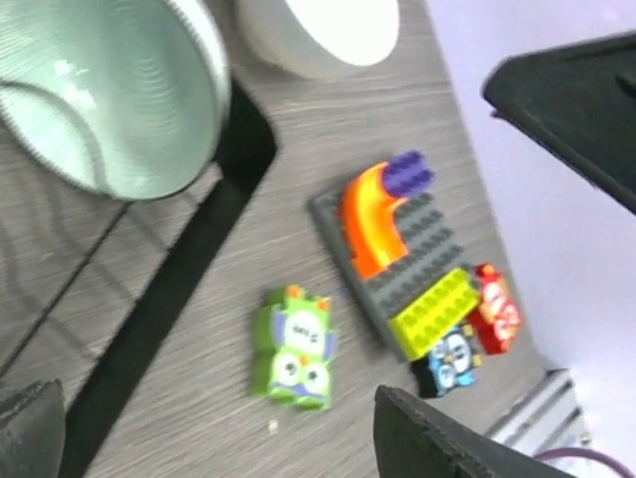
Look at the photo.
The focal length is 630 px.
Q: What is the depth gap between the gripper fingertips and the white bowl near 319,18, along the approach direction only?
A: approximately 29.0 centimeters
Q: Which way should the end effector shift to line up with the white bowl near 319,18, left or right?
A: right
